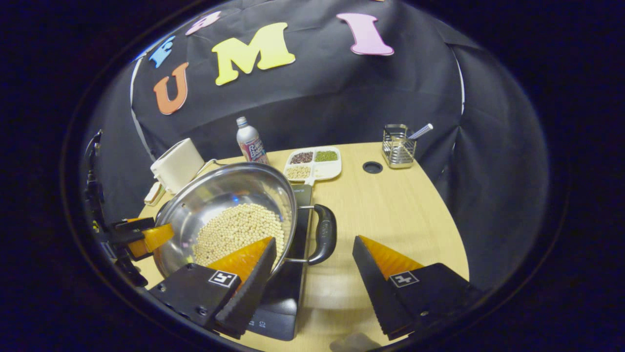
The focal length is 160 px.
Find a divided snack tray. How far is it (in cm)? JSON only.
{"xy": [324, 169], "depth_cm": 41.6}
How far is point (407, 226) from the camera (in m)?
0.243
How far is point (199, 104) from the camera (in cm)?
51.7
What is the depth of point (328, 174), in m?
0.395
